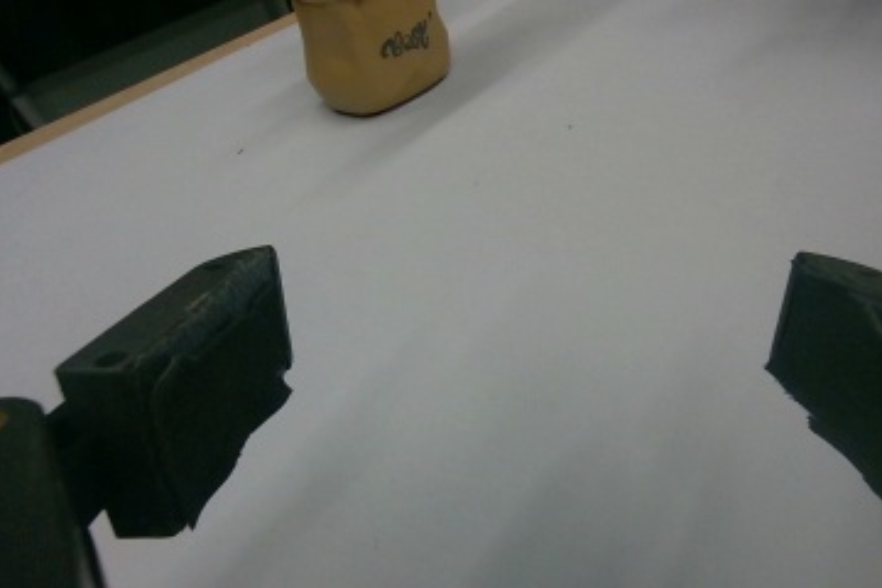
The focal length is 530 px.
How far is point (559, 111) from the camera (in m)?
0.28
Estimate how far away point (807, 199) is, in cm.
20.4
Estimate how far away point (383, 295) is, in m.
0.20
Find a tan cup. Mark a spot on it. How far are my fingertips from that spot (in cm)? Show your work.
Where the fingertips would meet: pixel (540, 303), depth: about 11.2 cm
Tan cup: pixel (376, 40), depth: about 27.4 cm
Ahead = object depth - fingertip depth = 27.4 - 11.2 = 16.2 cm
Right of the fingertips: about -7.0 cm
Down from the fingertips: about -13.3 cm
Total distance = sqrt(ahead^2 + right^2 + down^2) = sqrt(16.2^2 + (-7.0)^2 + (-13.3)^2) = 22.1 cm
